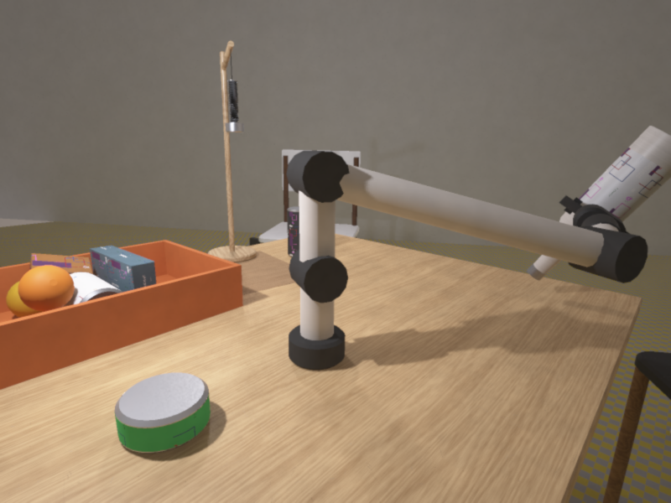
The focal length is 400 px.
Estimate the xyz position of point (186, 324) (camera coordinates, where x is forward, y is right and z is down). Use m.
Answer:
(0.615, -0.230, 0.112)

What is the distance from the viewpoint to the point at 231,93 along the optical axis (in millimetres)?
817

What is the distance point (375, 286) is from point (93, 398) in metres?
0.515

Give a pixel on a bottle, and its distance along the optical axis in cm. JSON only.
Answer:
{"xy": [623, 184], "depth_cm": 62.9}

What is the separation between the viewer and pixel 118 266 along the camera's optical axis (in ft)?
2.029

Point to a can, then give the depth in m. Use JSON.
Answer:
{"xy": [163, 412], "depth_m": 0.363}

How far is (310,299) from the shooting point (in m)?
0.491

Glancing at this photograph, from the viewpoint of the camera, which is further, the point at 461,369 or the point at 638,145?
the point at 638,145

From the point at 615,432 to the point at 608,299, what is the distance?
809mm

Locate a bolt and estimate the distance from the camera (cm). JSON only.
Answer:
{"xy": [233, 108], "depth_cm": 82.4}

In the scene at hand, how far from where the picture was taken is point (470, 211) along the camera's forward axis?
1.507 ft

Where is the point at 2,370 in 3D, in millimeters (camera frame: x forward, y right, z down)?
(447, -375, 134)

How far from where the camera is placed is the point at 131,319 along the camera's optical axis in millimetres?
548

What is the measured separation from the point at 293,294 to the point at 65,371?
0.372 metres

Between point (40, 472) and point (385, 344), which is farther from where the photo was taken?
point (385, 344)

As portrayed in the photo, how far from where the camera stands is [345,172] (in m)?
0.451

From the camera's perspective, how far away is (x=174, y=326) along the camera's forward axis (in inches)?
23.65

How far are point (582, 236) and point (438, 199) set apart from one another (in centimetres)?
17.8

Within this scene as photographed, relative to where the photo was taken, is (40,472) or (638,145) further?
(638,145)

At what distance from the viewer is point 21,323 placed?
452 mm
